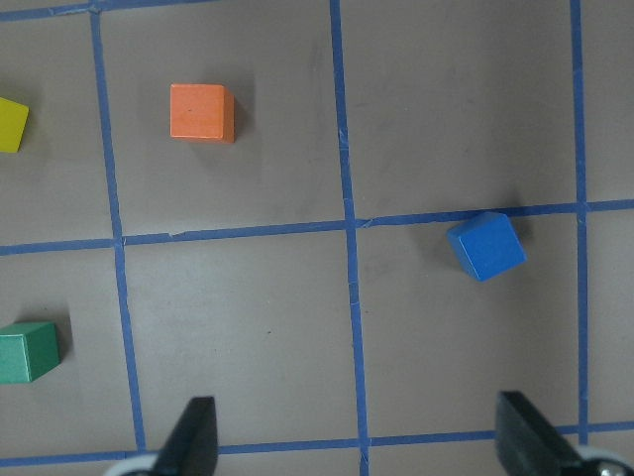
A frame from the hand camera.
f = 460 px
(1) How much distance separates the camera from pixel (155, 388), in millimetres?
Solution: 503 mm
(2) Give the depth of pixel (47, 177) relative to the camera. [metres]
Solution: 0.482 m
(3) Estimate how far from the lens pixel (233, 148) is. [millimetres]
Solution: 476 mm
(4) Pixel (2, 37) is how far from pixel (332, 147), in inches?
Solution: 14.1 in
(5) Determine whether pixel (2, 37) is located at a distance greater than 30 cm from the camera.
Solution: yep
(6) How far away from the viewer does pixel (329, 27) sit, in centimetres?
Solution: 46.1 cm
